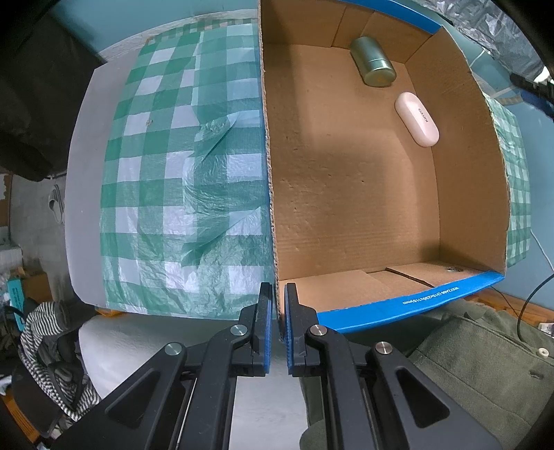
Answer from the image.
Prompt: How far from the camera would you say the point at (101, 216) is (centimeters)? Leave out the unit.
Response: 19.9

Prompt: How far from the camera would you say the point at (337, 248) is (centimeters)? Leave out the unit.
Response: 21.2

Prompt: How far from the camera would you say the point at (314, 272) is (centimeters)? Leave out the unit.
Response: 21.2

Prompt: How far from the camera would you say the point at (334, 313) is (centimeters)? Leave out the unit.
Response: 11.6

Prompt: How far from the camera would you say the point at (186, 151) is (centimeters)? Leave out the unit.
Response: 20.1

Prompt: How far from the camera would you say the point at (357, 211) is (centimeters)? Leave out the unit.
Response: 21.1

